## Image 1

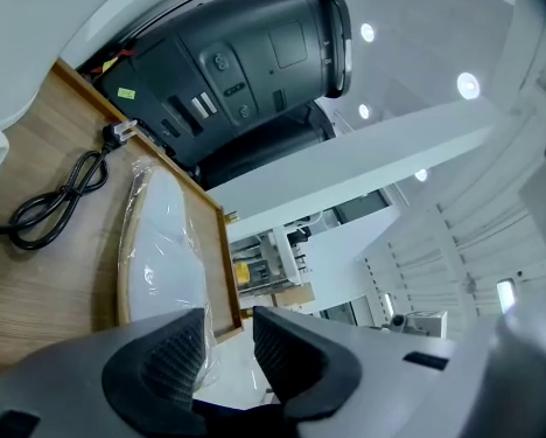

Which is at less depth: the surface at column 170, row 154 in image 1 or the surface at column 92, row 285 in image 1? the surface at column 92, row 285 in image 1
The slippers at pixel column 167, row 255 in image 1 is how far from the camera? 163 mm
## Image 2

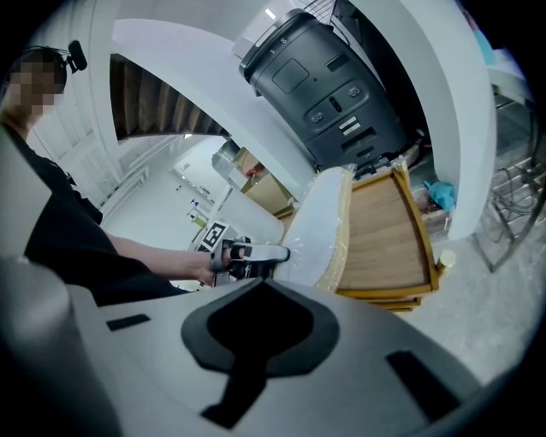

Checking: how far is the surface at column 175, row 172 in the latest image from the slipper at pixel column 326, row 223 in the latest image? 3411 mm
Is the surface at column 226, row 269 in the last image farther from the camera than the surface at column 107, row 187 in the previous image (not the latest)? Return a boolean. true
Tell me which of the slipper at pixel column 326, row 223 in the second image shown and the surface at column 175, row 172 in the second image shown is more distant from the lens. the surface at column 175, row 172 in the second image shown
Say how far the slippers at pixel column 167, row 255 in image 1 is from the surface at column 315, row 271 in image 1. 4513 mm
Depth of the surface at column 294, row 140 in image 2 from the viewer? 972 mm
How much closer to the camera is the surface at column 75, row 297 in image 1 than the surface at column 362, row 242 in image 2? 171 mm
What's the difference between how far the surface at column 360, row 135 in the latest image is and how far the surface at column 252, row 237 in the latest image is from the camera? 115 mm
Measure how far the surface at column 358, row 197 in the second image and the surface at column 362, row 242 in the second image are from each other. 139 mm
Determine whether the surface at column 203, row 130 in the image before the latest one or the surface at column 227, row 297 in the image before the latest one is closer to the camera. the surface at column 227, row 297 in the image before the latest one
